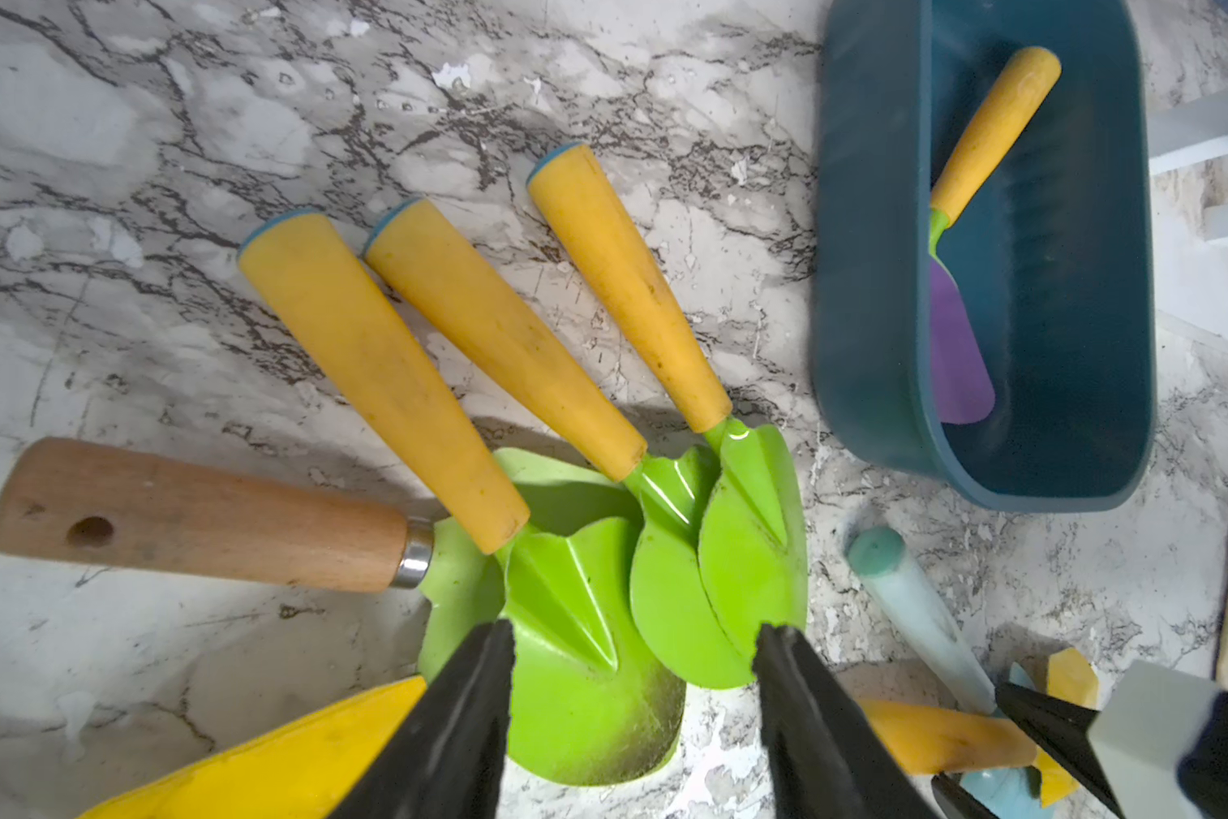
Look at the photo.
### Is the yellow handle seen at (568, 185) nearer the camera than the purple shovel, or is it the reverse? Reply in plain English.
The yellow handle, by the look of it.

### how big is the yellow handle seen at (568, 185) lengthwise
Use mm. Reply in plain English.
I'd say 100 mm.

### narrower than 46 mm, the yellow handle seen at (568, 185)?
Yes

